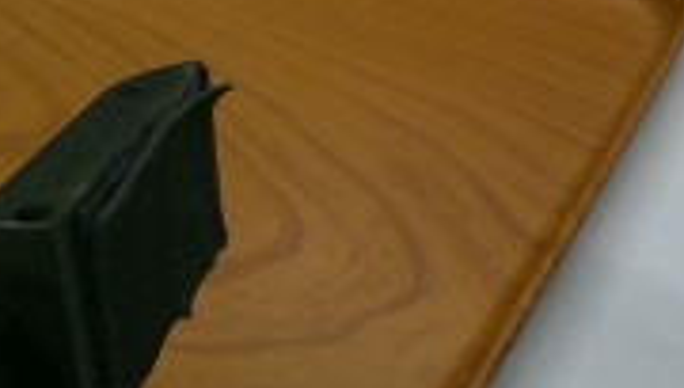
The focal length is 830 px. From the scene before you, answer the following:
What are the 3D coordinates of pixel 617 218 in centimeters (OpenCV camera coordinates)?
(6.0, 0.5, 17.6)

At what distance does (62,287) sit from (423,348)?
97 millimetres

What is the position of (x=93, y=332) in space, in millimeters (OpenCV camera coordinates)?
(-21, 11, 75)

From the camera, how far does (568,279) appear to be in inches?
6.56

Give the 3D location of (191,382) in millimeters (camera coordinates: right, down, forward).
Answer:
(-26, 33, 157)

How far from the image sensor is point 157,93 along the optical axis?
3.54 inches

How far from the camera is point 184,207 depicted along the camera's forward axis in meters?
0.09

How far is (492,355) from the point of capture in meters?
0.14

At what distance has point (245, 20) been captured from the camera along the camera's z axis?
235 millimetres

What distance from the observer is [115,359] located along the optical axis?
0.08m

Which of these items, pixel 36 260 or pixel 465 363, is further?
pixel 465 363

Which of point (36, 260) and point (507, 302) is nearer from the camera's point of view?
point (36, 260)

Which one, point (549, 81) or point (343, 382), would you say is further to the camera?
point (549, 81)

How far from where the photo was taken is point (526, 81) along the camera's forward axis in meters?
0.21

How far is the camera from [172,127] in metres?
0.09

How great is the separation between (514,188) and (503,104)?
29 millimetres

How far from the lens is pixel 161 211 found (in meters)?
0.08

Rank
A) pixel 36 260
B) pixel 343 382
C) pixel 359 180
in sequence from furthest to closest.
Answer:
pixel 359 180 > pixel 343 382 > pixel 36 260

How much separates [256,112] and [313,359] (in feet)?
0.24

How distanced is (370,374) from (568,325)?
0.128 feet

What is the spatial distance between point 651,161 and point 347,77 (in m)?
0.08

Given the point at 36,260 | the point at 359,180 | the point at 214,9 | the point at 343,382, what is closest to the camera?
the point at 36,260
